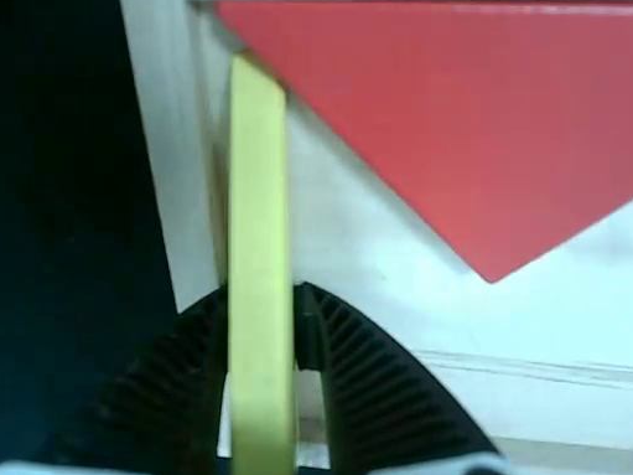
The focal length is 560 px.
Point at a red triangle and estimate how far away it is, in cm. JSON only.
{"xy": [498, 109], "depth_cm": 10.1}
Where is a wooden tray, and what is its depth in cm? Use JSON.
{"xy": [164, 122], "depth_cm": 10.9}
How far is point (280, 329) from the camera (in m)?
0.11
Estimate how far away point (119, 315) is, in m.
0.14
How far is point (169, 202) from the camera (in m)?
0.12
